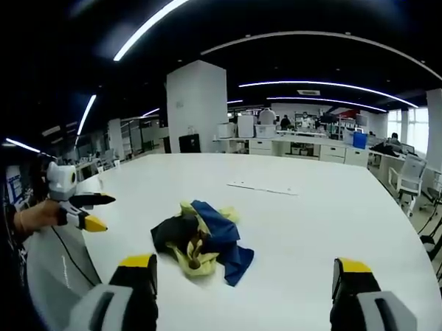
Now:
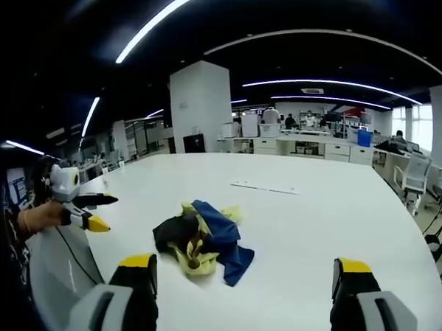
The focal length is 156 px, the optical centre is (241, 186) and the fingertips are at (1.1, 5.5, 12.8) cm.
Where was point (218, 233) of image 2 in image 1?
[217, 233]
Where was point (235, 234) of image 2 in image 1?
[235, 234]
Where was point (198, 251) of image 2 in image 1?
[198, 251]
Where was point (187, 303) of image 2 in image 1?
[188, 303]
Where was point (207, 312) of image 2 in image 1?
[209, 313]
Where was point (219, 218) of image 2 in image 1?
[218, 218]
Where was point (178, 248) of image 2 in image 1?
[178, 248]
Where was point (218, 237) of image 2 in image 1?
[218, 237]
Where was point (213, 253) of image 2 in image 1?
[213, 253]
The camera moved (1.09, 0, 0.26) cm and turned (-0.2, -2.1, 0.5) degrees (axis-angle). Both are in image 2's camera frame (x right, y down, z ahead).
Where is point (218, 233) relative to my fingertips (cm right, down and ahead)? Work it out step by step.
Match in image 1: (217, 233)
Lens distortion: small
Without the rotation = (217, 233) rotated by (0.2, 2.1, -0.5) degrees = (223, 232)
Parallax in x = 223 - 218 = 5 px, too small to triangulate
Depth by eye ~ 30.2 cm
Right of the camera ~ -4.8 cm
Down from the camera ~ 9.6 cm
Offset = (right, down, depth) - fingertips = (-4.8, 9.6, 30.2) - (1.1, 5.5, 12.8) = (-5.9, 4.1, 17.4) cm
Would closing now pinch that exact spot? no
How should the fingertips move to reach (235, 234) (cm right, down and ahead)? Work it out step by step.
Match in image 1: (235, 234)
Lens distortion: small
Without the rotation = (235, 234) rotated by (0.2, 2.1, -0.5) degrees = (241, 233)
Parallax in x = 241 - 235 = 6 px, too small to triangulate
Depth by eye ~ 30.2 cm
Right of the camera ~ -1.2 cm
Down from the camera ~ 9.6 cm
Offset = (right, down, depth) - fingertips = (-1.2, 9.6, 30.2) - (1.1, 5.5, 12.8) = (-2.3, 4.1, 17.4) cm
Would closing now pinch that exact spot? no
